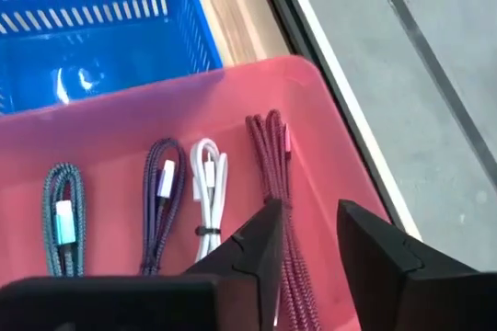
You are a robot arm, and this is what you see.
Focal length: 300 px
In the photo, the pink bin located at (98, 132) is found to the left of the gripper.
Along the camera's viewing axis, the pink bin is 17.9 centimetres out.
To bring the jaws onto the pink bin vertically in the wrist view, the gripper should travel 1.1 centimetres up.
